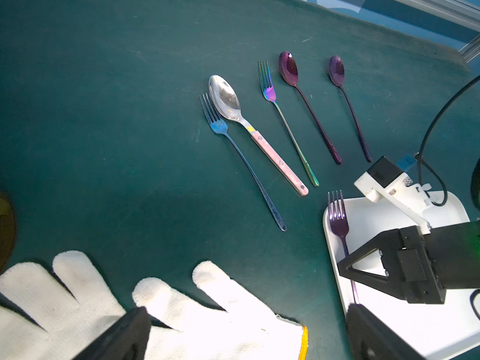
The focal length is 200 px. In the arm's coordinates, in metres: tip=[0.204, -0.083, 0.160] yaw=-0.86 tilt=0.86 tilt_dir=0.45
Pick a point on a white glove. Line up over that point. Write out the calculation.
White glove: at (54, 295)
Spot straight below the gripper: (210, 283)
Gap right in the picture ≈ -0.144 m
Gap up in the picture ≈ -0.006 m
Picture right, in the arm's axes = (cos(yaw), sin(yaw)) = (cos(-0.86), sin(-0.86)) = (0.652, -0.758)
Picture up, in the arm's axes = (-sin(yaw), cos(yaw)) = (0.758, 0.652)
Move = gap right * picture right + gap up * picture up = -0.144 * (0.652, -0.758) + (-0.006) * (0.758, 0.652) = (-0.098, 0.105) m
Goal = tip + move = (0.204, -0.083) + (-0.098, 0.105) = (0.106, 0.022) m
Length of the move = sqrt((-0.098)^2 + 0.105^2) = 0.144 m
Lined up already (within 0.02 m)? 0.144 >= 0.02, so no
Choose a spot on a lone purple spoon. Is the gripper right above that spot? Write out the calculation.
Lone purple spoon: at (336, 70)
Spot straight below the gripper: (210, 283)
Gap right in the picture ≈ 0.221 m
Gap up in the picture ≈ 0.348 m
Picture right, in the arm's axes = (cos(yaw), sin(yaw)) = (cos(-0.86), sin(-0.86)) = (0.652, -0.758)
Picture up, in the arm's axes = (-sin(yaw), cos(yaw)) = (0.758, 0.652)
Move = gap right * picture right + gap up * picture up = 0.221 * (0.652, -0.758) + 0.348 * (0.758, 0.652) = (0.408, 0.059) m
Goal = tip + move = (0.204, -0.083) + (0.408, 0.059) = (0.612, -0.024) m
Length of the move = sqrt(0.408^2 + 0.059^2) = 0.412 m
Lined up (within 0.02 m)? 0.412 >= 0.02, so no
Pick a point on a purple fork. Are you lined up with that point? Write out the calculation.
Purple fork: at (337, 221)
Spot straight below the gripper: (210, 283)
Gap right in the picture ≈ 0.177 m
Gap up in the picture ≈ 0.072 m
Picture right, in the arm's axes = (cos(yaw), sin(yaw)) = (cos(-0.86), sin(-0.86)) = (0.652, -0.758)
Picture up, in the arm's axes = (-sin(yaw), cos(yaw)) = (0.758, 0.652)
Move = gap right * picture right + gap up * picture up = 0.177 * (0.652, -0.758) + 0.072 * (0.758, 0.652) = (0.170, -0.087) m
Goal = tip + move = (0.204, -0.083) + (0.170, -0.087) = (0.374, -0.170) m
Length of the move = sqrt(0.170^2 + (-0.087)^2) = 0.191 m
Lined up (within 0.02 m)? 0.191 >= 0.02, so no
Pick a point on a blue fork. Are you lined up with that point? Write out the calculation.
Blue fork: at (237, 152)
Spot straight below the gripper: (210, 283)
Gap right in the picture ≈ 0.030 m
Gap up in the picture ≈ 0.160 m
Picture right, in the arm's axes = (cos(yaw), sin(yaw)) = (cos(-0.86), sin(-0.86)) = (0.652, -0.758)
Picture up, in the arm's axes = (-sin(yaw), cos(yaw)) = (0.758, 0.652)
Move = gap right * picture right + gap up * picture up = 0.030 * (0.652, -0.758) + 0.160 * (0.758, 0.652) = (0.141, 0.082) m
Goal = tip + move = (0.204, -0.083) + (0.141, 0.082) = (0.345, -0.001) m
Length of the move = sqrt(0.141^2 + 0.082^2) = 0.163 m
Lined up (within 0.02 m)? 0.163 >= 0.02, so no
